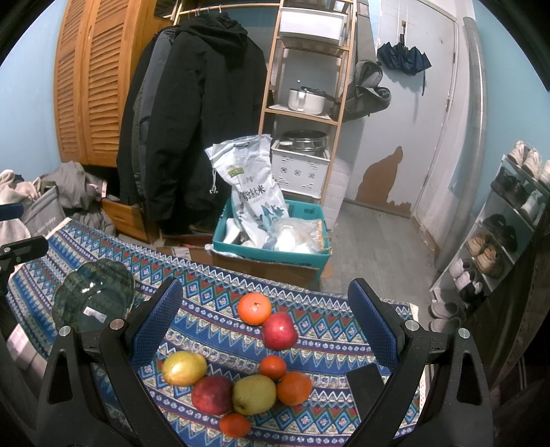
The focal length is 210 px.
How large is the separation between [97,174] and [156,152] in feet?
2.34

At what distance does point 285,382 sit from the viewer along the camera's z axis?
0.27 m

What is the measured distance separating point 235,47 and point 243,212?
2.013 feet

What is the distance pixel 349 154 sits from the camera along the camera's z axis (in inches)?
40.06

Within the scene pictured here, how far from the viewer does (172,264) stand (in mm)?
472

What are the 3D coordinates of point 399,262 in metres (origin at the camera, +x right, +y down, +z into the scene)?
(0.842, 0.250, 1.133)

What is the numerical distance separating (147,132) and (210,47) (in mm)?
355

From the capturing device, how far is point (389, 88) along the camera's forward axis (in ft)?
3.59

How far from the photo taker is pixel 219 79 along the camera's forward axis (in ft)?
1.85

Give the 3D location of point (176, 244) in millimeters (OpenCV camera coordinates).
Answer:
(-409, 101, 911)

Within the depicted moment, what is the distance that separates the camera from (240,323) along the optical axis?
394mm

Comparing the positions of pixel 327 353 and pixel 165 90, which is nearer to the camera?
pixel 327 353

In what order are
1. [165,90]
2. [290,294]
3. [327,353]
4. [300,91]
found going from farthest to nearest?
[300,91]
[165,90]
[290,294]
[327,353]

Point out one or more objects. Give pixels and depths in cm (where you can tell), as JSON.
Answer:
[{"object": "red apple", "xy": [280, 330], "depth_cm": 32.9}, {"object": "green pear", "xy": [254, 394], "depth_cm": 23.6}, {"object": "black phone", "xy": [366, 387], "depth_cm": 27.6}, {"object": "wooden shelf", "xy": [315, 118], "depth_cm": 69.5}, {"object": "shoe rack", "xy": [498, 234]}, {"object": "yellow pear", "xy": [184, 368], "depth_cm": 25.1}]

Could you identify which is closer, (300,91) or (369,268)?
(300,91)

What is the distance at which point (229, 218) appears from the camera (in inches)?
29.16

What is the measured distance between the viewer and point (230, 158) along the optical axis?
0.59m

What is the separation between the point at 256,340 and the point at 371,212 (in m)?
1.54
